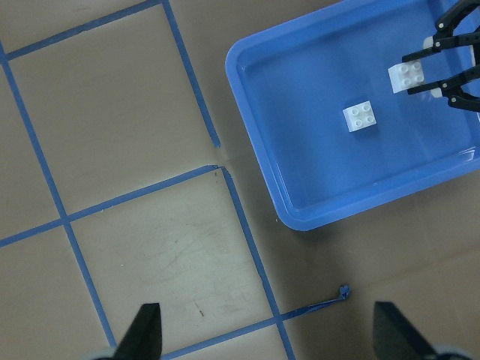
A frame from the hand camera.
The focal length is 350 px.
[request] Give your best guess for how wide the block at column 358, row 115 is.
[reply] 3.7 cm.
